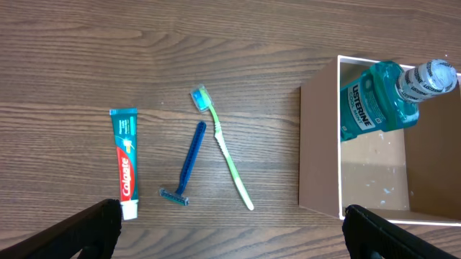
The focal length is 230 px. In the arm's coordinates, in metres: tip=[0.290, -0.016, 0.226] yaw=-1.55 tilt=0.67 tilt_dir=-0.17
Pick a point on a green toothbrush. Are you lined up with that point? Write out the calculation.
Green toothbrush: pixel (224, 146)
Spot straight below the gripper: (203, 187)
Error right in the image ~ 0.026 m
Error up in the image ~ 0.057 m
Image right, in the arm's axes = (cos(yaw), sin(yaw)) = (cos(-1.55), sin(-1.55)) = (0.021, -1.000)
Image up, in the arm's axes = (-sin(yaw), cos(yaw)) = (1.000, 0.021)
Move = error right * image right + error up * image up = 0.026 * (0.021, -1.000) + 0.057 * (1.000, 0.021) = (0.058, -0.025) m
Target = tip + move = (0.290, -0.016) + (0.058, -0.025) = (0.348, -0.041) m
Length of the move = sqrt(0.058**2 + (-0.025)**2) = 0.063 m
Lined up (within 0.02 m)? 0.063 >= 0.02, so no
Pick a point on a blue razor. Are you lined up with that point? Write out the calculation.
Blue razor: pixel (189, 162)
Spot straight below the gripper: (203, 187)
Error right in the image ~ -0.021 m
Error up in the image ~ 0.034 m
Image right, in the arm's axes = (cos(yaw), sin(yaw)) = (cos(-1.55), sin(-1.55)) = (0.021, -1.000)
Image up, in the arm's axes = (-sin(yaw), cos(yaw)) = (1.000, 0.021)
Move = error right * image right + error up * image up = -0.021 * (0.021, -1.000) + 0.034 * (1.000, 0.021) = (0.034, 0.022) m
Target = tip + move = (0.290, -0.016) + (0.034, 0.022) = (0.324, 0.006) m
Length of the move = sqrt(0.034**2 + 0.022**2) = 0.040 m
Lined up (within 0.02 m)? 0.040 >= 0.02, so no
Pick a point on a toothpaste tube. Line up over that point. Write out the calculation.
Toothpaste tube: pixel (126, 162)
Spot straight below the gripper: (203, 187)
Error right in the image ~ -0.100 m
Error up in the image ~ 0.032 m
Image right, in the arm's axes = (cos(yaw), sin(yaw)) = (cos(-1.55), sin(-1.55)) = (0.021, -1.000)
Image up, in the arm's axes = (-sin(yaw), cos(yaw)) = (1.000, 0.021)
Move = error right * image right + error up * image up = -0.100 * (0.021, -1.000) + 0.032 * (1.000, 0.021) = (0.030, 0.101) m
Target = tip + move = (0.290, -0.016) + (0.030, 0.101) = (0.320, 0.085) m
Length of the move = sqrt(0.030**2 + 0.101**2) = 0.105 m
Lined up already (within 0.02 m)? 0.105 >= 0.02, so no
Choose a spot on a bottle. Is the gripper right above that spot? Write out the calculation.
Bottle: pixel (378, 101)
Spot straight below the gripper: (203, 187)
Error right in the image ~ 0.176 m
Error up in the image ~ 0.097 m
Image right, in the arm's axes = (cos(yaw), sin(yaw)) = (cos(-1.55), sin(-1.55)) = (0.021, -1.000)
Image up, in the arm's axes = (-sin(yaw), cos(yaw)) = (1.000, 0.021)
Move = error right * image right + error up * image up = 0.176 * (0.021, -1.000) + 0.097 * (1.000, 0.021) = (0.101, -0.174) m
Target = tip + move = (0.290, -0.016) + (0.101, -0.174) = (0.391, -0.190) m
Length of the move = sqrt(0.101**2 + (-0.174)**2) = 0.201 m
Lined up (within 0.02 m)? 0.201 >= 0.02, so no
